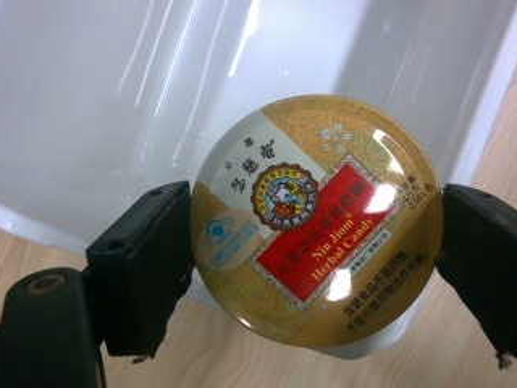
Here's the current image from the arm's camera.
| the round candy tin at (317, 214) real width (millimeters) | 66 |
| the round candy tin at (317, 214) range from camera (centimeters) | 9 |
